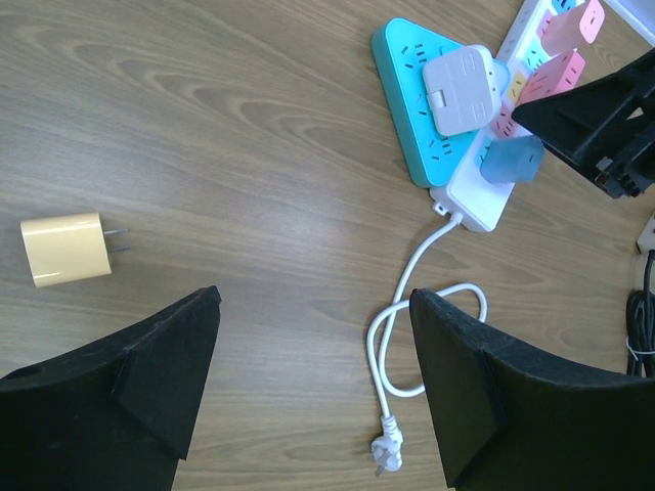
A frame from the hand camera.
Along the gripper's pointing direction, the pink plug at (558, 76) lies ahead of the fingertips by 27.4 centimetres.
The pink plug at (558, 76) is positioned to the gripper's right.
